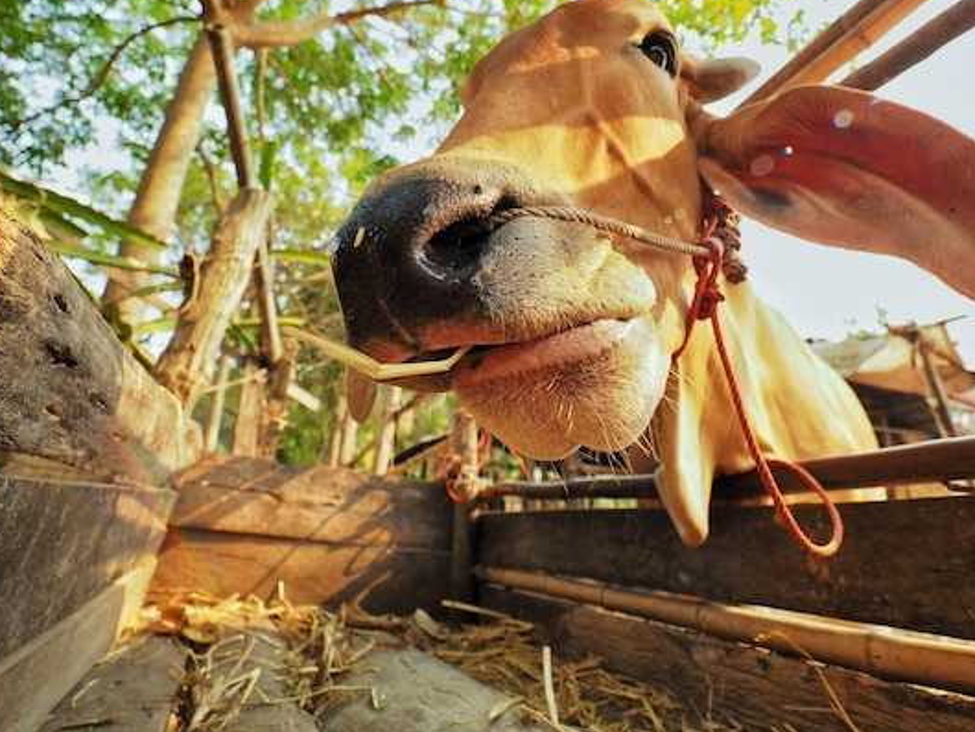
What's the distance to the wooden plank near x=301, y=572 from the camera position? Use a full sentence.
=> Judging by eye, the wooden plank near x=301, y=572 is 1.40 metres from the camera.
